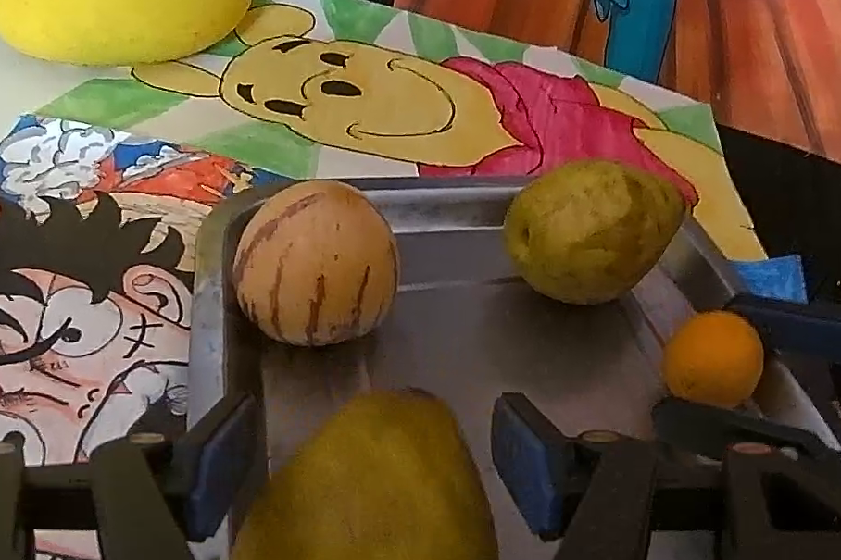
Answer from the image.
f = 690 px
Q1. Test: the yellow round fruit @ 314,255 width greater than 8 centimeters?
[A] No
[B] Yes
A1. A

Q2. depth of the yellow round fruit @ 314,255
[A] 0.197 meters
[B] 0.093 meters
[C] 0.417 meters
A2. A

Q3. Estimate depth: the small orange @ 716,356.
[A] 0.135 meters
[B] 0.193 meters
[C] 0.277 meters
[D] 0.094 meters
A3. B

